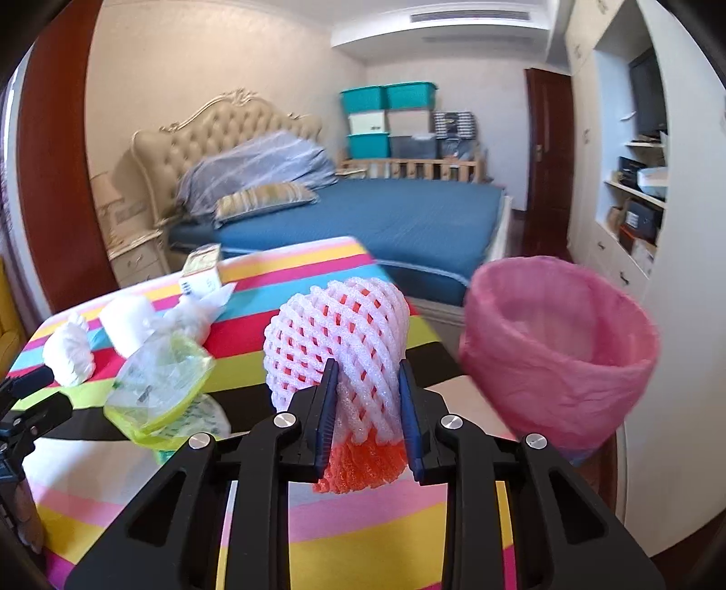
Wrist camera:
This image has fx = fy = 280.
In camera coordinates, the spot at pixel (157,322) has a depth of 216 millimeters.
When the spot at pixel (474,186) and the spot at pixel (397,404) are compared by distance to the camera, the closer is the spot at pixel (397,404).
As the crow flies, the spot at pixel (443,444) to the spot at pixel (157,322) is 269 millimeters.
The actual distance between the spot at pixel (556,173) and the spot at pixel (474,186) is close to 1991 millimeters.
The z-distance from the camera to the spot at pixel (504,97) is 2633 millimeters.
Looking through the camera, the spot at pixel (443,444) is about 70 millimeters away.
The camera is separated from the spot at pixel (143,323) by 224 millimeters.
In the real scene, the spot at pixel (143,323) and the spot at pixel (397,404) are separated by 273 millimeters, point to point.
